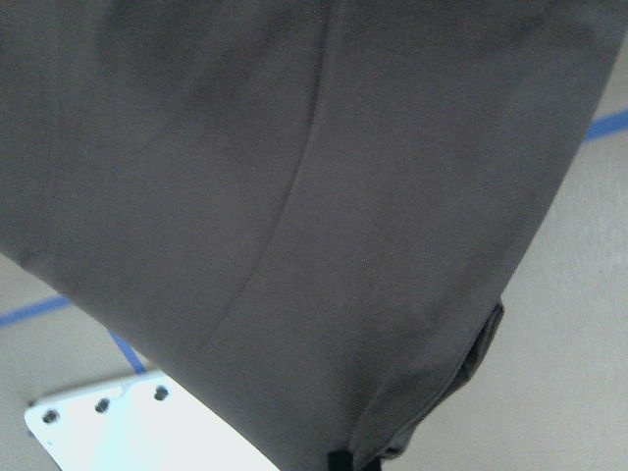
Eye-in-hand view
The depth of the spot at (12, 176) is 0.277 meters.
The image puts the spot at (235, 195) at a depth of 0.256 meters.
The range from the camera to the spot at (430, 64) is 0.226 meters.
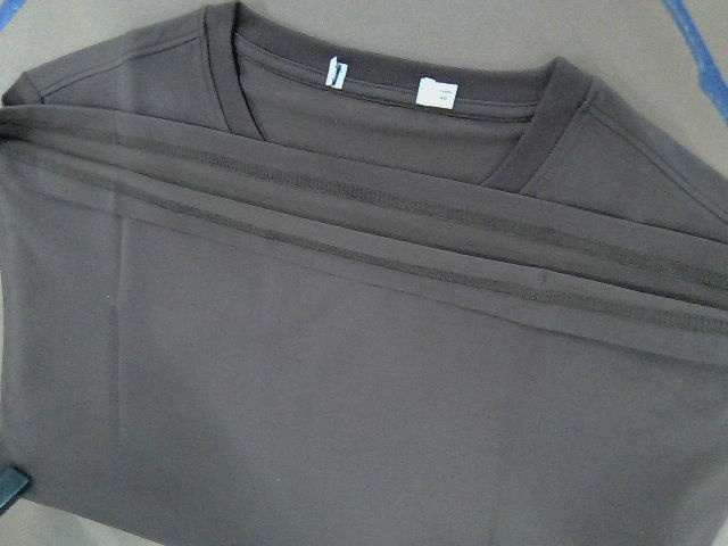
The depth of the spot at (673, 528) is 0.301 meters.
The image puts the spot at (493, 458) at a depth of 0.320 meters.
The range from the camera to the spot at (130, 63) is 0.309 meters.
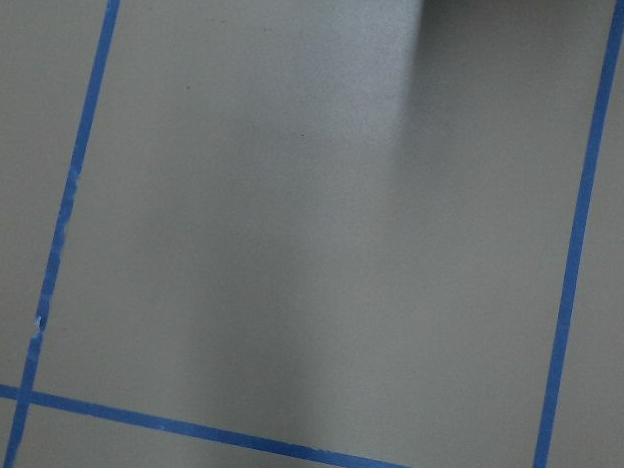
The depth of the spot at (321, 316) is 0.361 meters.
The image puts the spot at (563, 302) at a depth of 0.356 meters.
The range from the camera to the spot at (215, 339) is 0.362 meters.
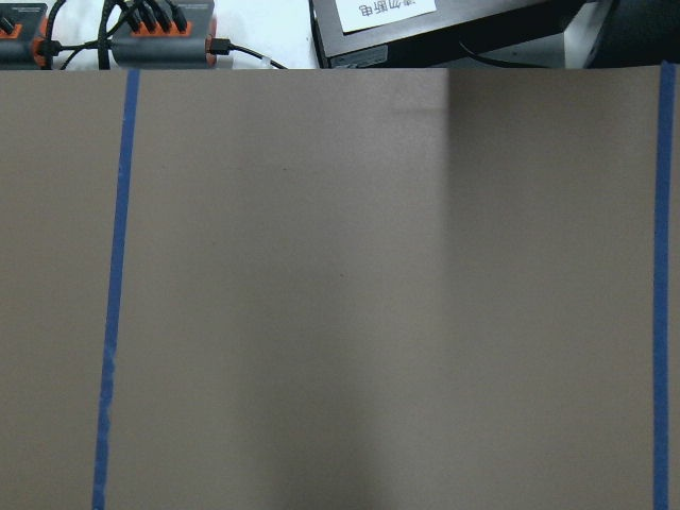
The depth of the spot at (522, 397) is 0.349 meters.
The image puts the spot at (237, 276) at a depth of 0.372 meters.
The range from the camera to the spot at (521, 453) is 0.346 meters.
